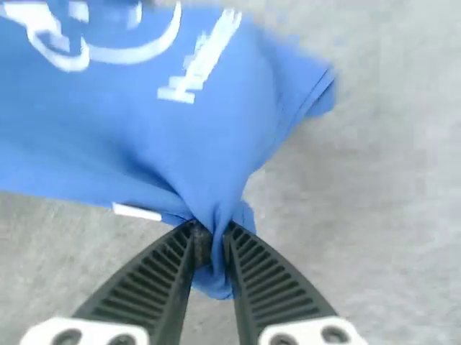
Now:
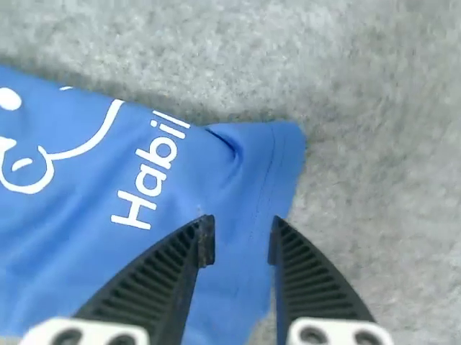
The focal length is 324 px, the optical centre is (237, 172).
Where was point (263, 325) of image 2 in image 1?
[224, 312]
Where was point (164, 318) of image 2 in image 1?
on the gripper
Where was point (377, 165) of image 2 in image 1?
[324, 225]
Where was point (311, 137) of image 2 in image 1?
[293, 195]
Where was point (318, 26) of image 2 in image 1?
[315, 135]
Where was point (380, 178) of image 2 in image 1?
[324, 234]
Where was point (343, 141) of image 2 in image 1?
[310, 204]
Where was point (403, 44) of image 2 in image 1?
[356, 161]
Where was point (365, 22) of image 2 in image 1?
[339, 142]
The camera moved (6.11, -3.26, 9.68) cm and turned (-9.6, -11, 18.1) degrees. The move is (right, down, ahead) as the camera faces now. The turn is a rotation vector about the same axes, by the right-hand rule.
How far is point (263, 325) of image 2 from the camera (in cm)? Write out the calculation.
In image 1: (224, 312)
Lens distortion: small
With the camera's turn undone = (224, 312) rotated by (9.6, 11, -18.1) degrees = (319, 242)
Parallax in y = 242 − 325 = -83 px
Pixels from centre = 242 − 172 = 70 px
Depth = (focal length × move down − pixels from centre × move ahead) / parallax = (324 × (-3.26) − 70 × 9.68) / (-83) = (-1056.24 − 677.6) / (-83) = -1733.84 / (-83) = 20.9 cm
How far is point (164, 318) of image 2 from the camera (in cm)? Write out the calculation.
In image 1: it moves with the camera, so can't triangulate
Estimated depth ≈ 8.0 cm
